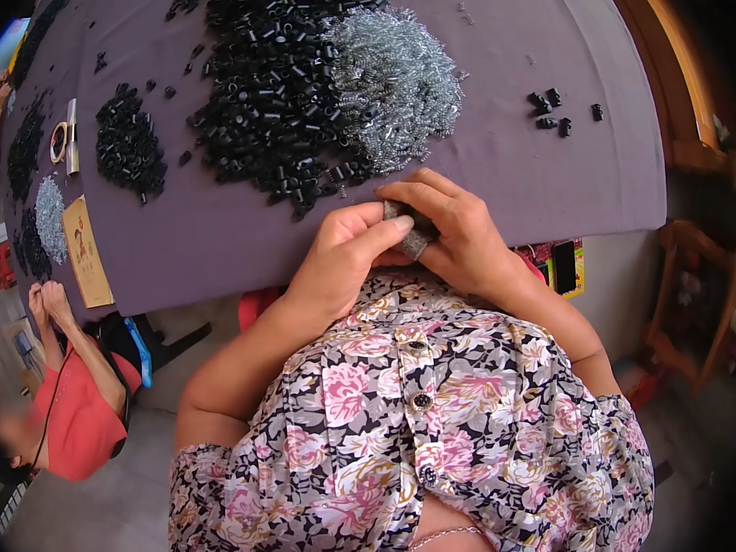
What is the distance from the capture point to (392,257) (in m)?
0.278

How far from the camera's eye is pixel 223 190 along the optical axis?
0.277m

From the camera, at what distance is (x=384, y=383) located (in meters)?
0.174

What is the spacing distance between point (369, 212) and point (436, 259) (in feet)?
0.217

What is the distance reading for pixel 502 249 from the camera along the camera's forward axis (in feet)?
0.723

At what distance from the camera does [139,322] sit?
0.656m

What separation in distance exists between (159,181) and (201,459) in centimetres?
31.1

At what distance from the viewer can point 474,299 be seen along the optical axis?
275mm

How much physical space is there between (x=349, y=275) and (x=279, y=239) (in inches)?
4.92

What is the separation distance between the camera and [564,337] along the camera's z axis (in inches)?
9.42

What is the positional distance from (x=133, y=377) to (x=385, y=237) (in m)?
0.826

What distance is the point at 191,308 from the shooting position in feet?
3.377

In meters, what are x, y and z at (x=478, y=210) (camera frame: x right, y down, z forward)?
(0.084, -0.051, 0.201)

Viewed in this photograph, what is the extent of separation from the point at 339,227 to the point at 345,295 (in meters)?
0.054

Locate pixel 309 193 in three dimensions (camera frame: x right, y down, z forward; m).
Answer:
(-0.055, -0.079, 0.258)

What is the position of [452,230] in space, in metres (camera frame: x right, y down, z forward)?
(0.063, -0.034, 0.200)

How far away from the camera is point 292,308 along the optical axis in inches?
8.59
